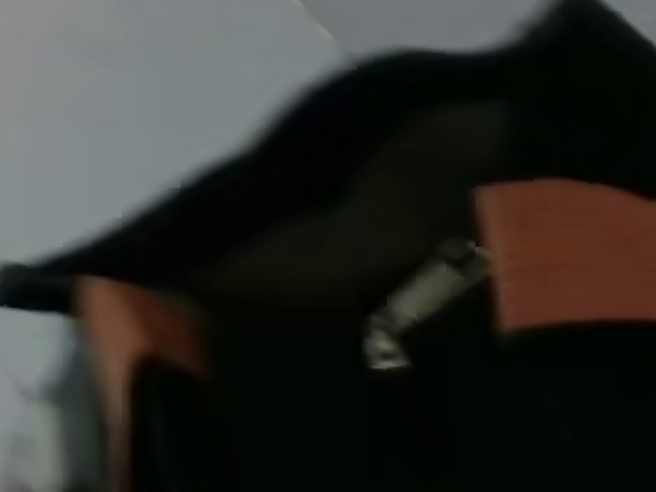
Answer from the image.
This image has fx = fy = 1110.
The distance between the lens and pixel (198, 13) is 995 mm.
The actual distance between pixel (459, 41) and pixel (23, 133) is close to 368 mm.
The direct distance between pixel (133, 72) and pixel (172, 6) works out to 71 mm.
